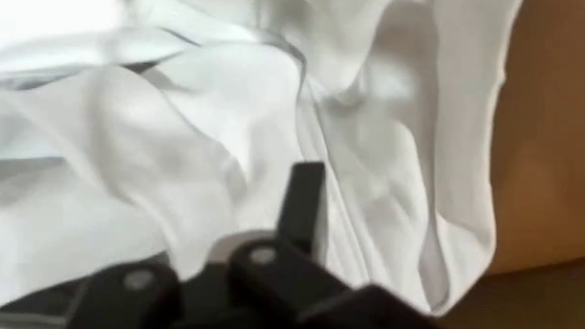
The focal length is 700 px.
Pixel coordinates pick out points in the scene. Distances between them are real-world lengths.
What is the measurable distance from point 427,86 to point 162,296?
7.11 inches

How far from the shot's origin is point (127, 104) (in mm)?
245

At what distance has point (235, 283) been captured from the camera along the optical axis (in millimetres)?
115

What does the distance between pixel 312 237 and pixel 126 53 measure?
150 mm

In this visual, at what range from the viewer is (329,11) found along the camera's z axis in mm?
247

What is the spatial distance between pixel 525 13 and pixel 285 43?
0.903 ft

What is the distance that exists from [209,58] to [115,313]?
6.38 inches

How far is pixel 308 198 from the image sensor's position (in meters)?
0.139

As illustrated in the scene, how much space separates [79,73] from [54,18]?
2.0 centimetres

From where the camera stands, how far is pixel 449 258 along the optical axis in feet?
0.952

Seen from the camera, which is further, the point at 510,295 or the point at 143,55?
the point at 510,295

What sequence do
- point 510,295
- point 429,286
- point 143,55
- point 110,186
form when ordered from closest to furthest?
point 110,186 → point 143,55 → point 429,286 → point 510,295

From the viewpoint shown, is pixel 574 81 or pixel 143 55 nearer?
pixel 143 55

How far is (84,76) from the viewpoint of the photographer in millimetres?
250

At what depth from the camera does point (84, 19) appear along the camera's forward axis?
0.250m

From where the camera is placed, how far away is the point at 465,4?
248mm

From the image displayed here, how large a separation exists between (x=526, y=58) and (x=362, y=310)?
1.458 ft

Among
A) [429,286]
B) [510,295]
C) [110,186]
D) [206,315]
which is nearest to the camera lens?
[206,315]

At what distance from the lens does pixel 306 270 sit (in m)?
0.114

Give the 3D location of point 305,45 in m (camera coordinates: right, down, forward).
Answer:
(0.005, -0.044, 0.260)

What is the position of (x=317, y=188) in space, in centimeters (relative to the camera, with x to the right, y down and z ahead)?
(0.5, 0.5, 14.4)

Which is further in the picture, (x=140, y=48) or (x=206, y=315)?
(x=140, y=48)

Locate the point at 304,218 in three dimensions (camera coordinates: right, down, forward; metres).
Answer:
(0.003, 0.010, 0.133)
